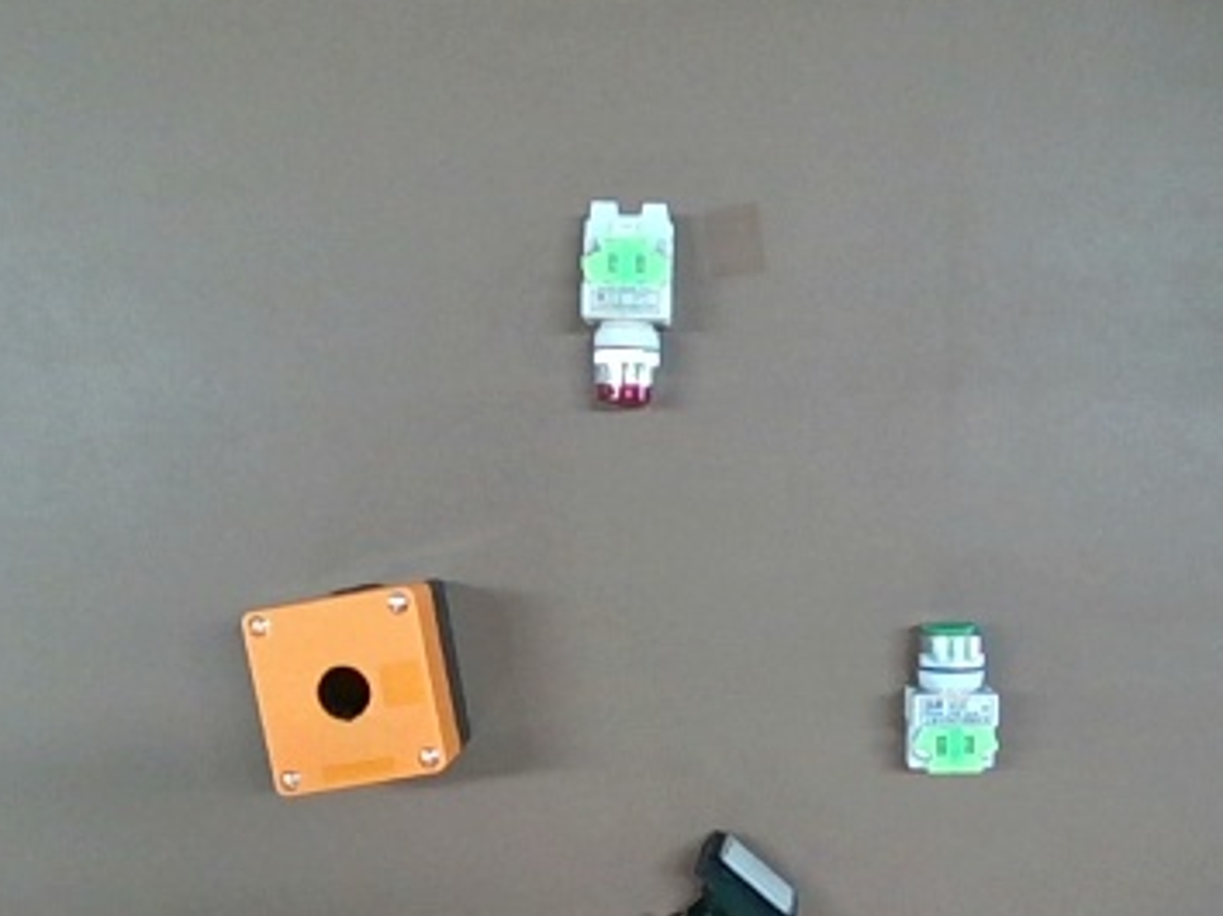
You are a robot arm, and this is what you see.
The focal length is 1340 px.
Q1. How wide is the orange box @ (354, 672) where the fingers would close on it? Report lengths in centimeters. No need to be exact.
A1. 8

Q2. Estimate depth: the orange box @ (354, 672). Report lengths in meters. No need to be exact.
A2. 0.54

